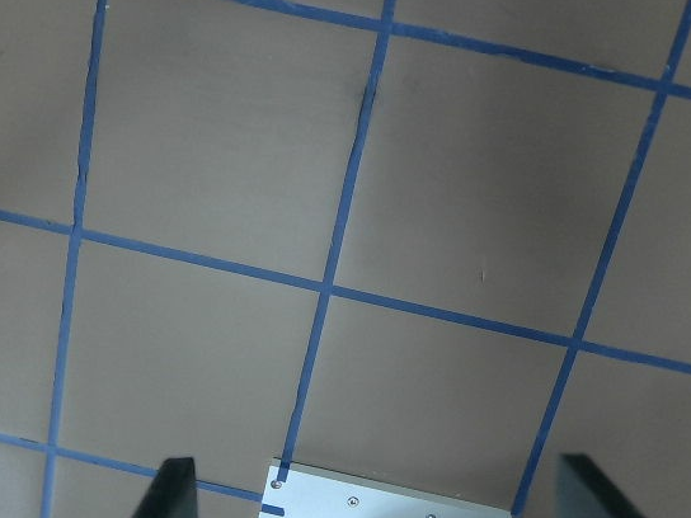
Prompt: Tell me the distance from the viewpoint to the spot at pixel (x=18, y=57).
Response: 50.6 cm

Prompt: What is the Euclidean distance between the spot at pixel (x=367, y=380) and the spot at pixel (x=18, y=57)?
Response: 43.3 cm

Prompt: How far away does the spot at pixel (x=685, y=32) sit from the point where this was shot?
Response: 48.9 cm

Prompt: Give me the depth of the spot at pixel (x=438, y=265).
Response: 54.5 cm

